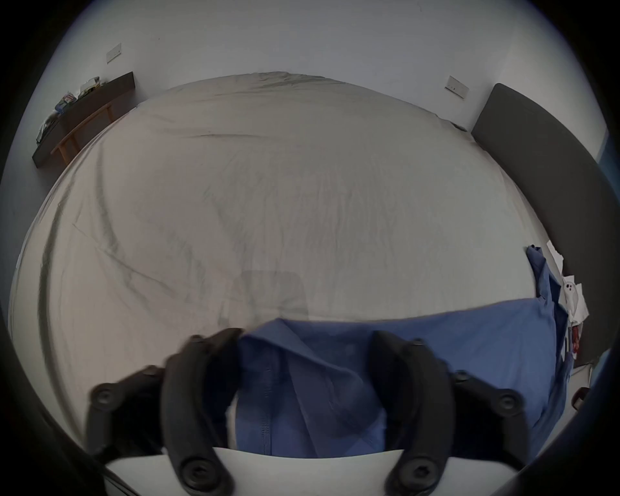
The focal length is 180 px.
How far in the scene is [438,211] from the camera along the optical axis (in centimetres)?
19.0

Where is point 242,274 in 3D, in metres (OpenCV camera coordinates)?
(-0.046, 0.017, 0.118)

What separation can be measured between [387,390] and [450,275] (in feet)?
0.420

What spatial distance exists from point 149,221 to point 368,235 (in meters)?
0.202

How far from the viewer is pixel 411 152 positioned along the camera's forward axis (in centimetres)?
27.2

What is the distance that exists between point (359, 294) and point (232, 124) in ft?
1.026

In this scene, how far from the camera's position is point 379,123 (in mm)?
330

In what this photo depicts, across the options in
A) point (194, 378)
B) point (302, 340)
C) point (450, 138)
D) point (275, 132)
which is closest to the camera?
point (194, 378)

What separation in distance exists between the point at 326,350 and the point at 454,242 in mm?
179

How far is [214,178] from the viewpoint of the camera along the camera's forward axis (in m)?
0.165

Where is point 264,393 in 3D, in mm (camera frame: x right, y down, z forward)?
(-27, 85, 84)

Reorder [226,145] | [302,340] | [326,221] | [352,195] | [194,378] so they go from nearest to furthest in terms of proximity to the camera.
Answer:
[194,378]
[302,340]
[326,221]
[352,195]
[226,145]

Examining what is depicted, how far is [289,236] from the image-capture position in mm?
139

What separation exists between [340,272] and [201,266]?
0.328 feet

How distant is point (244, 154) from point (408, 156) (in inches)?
10.15

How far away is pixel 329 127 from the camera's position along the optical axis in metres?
0.264

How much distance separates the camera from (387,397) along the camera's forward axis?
0.068 meters

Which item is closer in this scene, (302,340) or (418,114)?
(302,340)

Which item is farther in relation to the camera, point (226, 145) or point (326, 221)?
point (226, 145)

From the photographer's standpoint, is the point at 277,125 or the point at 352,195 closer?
the point at 352,195

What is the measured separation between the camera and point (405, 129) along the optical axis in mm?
352

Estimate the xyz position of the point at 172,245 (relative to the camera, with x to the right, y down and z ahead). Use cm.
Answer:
(-11.0, -0.3, 12.0)

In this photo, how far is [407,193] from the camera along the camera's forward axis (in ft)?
0.641
